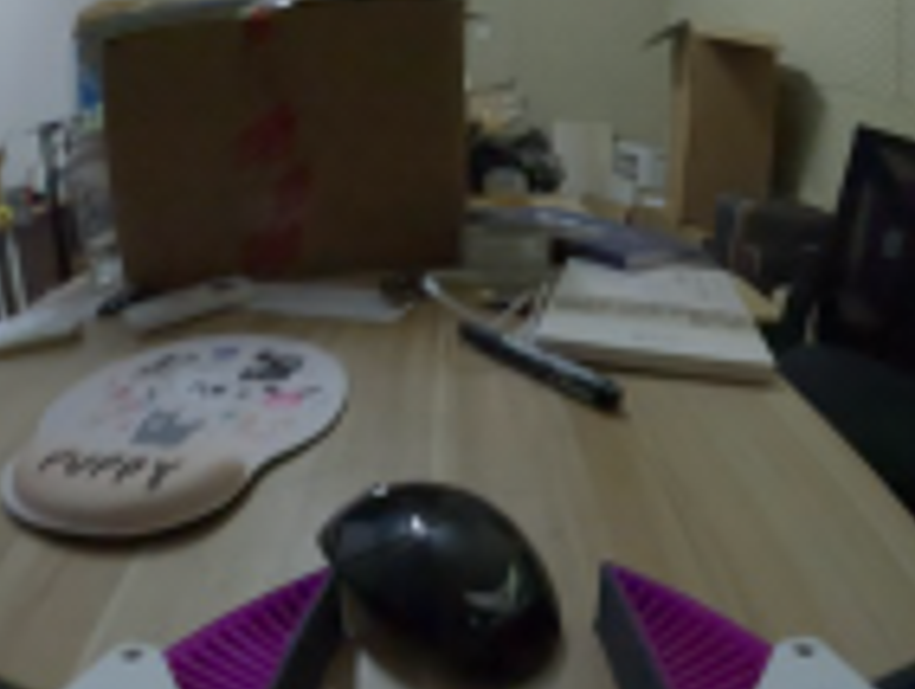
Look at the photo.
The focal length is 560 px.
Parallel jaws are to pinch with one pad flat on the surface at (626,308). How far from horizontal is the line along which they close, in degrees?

90

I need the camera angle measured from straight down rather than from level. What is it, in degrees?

67

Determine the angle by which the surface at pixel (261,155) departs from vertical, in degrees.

1

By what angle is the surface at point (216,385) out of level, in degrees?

1

